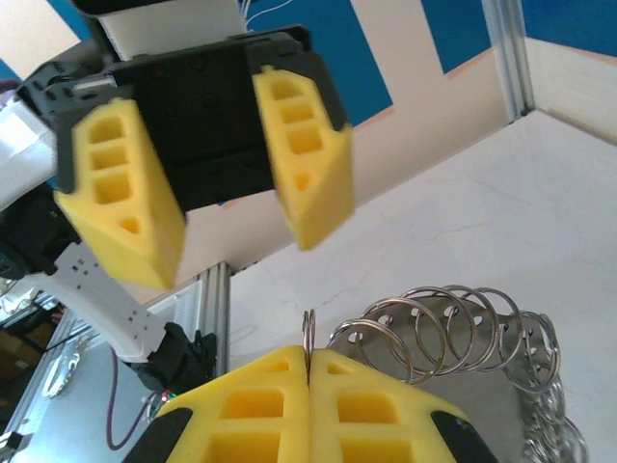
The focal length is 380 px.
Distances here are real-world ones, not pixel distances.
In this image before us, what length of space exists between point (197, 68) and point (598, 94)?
26.41 inches

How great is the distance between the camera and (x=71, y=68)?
9.20 inches

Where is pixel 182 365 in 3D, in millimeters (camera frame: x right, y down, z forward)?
(-193, 208, 586)

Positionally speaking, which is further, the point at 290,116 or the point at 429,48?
the point at 429,48

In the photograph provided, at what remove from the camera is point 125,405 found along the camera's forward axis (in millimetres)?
698

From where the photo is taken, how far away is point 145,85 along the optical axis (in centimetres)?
14.2

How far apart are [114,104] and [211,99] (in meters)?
0.036

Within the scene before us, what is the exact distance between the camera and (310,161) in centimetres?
11.2

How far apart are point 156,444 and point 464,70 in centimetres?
82.1

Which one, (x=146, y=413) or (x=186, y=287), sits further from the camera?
(x=186, y=287)

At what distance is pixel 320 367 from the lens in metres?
0.079

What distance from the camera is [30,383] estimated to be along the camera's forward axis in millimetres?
922

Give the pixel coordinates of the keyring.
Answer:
(453, 323)

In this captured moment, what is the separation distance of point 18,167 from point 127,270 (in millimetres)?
260

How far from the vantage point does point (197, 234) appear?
0.840 meters

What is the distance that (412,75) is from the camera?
716mm

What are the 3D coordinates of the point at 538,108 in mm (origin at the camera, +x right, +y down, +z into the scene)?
(460, -244, 745)

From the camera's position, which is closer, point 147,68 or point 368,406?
point 368,406
